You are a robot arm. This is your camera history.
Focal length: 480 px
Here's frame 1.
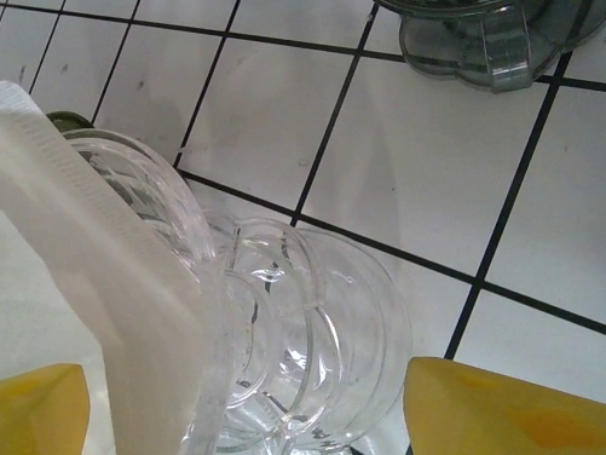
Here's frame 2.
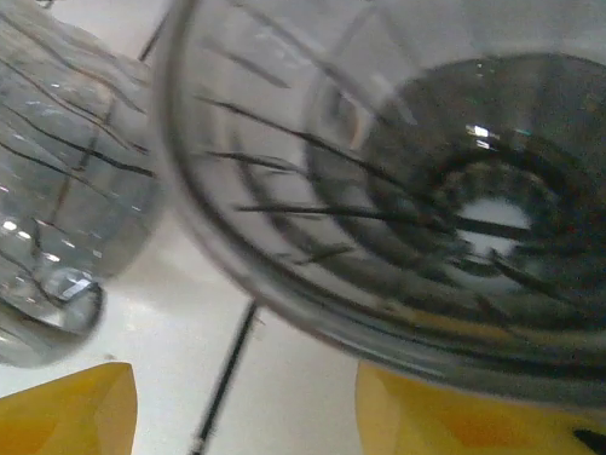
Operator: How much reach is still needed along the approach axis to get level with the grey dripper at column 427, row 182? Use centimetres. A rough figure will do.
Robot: 5
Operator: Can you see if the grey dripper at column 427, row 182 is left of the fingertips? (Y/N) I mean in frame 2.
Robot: N
